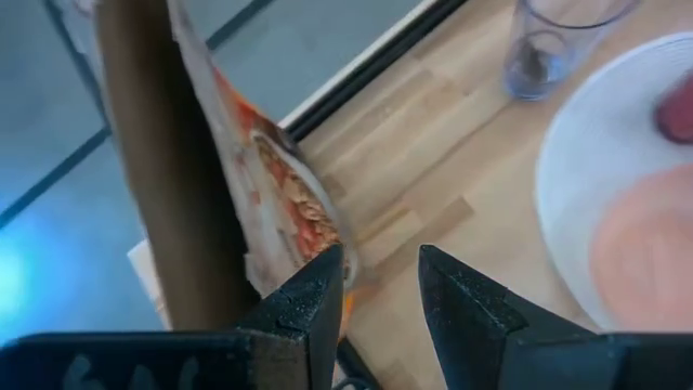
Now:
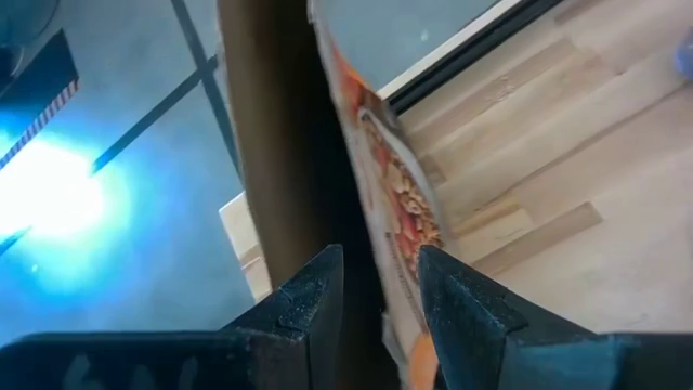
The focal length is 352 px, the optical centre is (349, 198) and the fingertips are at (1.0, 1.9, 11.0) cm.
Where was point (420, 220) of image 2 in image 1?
[319, 225]
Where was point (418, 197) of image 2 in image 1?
[316, 206]
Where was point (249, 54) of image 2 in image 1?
[132, 81]
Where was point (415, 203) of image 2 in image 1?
[313, 210]
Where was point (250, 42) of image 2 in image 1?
[135, 65]
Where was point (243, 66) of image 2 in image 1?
[127, 94]
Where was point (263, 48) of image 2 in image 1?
[147, 69]
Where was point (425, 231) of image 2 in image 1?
[323, 234]
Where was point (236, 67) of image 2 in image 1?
[120, 95]
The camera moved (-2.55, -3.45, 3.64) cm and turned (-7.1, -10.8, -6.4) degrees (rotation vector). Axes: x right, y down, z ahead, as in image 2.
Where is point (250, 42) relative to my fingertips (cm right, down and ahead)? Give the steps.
In image 1: (135, 65)
Lens distortion: small
Without the rotation = (135, 65) rotated by (7.1, 10.8, 6.4) degrees = (225, 8)
Shift in y = 8 - 42 = -34 px
Pixels from centre = 8 - 198 = -190 px
Depth = (focal length * move down - pixels from centre * move ahead) / shift = (352 * (-3.45) - (-190) * 3.64) / (-34) = (-1214.4 - (-691.6)) / (-34) = -522.8 / (-34) = 15.4 cm
Right of the camera = (x - centre x) * depth / focal length = (250 - 349) * 15.4 / 352 = -4.3 cm
Down from the camera = (y - centre y) * depth / focal length = (42 - 198) * 15.4 / 352 = -6.8 cm
From the fingertips = (right, down, depth) - fingertips = (-4.3, -6.8, 15.4) - (1.0, 1.9, 11.0) = (-5.3, -8.7, 4.4) cm
Between the fingers? no
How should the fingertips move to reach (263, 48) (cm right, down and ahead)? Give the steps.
In image 1: (147, 69)
Lens distortion: small
Without the rotation = (147, 69) rotated by (7.1, 10.8, 6.4) degrees = (236, 12)
Shift in y = 12 - 48 = -36 px
Pixels from centre = 12 - 198 = -186 px
Depth = (focal length * move down - pixels from centre * move ahead) / shift = (352 * (-3.45) - (-186) * 3.64) / (-36) = (-1214.4 - (-677.04)) / (-36) = -537.36 / (-36) = 14.9 cm
Right of the camera = (x - centre x) * depth / focal length = (263 - 349) * 14.9 / 352 = -3.6 cm
Down from the camera = (y - centre y) * depth / focal length = (48 - 198) * 14.9 / 352 = -6.3 cm
From the fingertips = (right, down, depth) - fingertips = (-3.6, -6.3, 14.9) - (1.0, 1.9, 11.0) = (-4.6, -8.2, 3.9) cm
Between the fingers? no
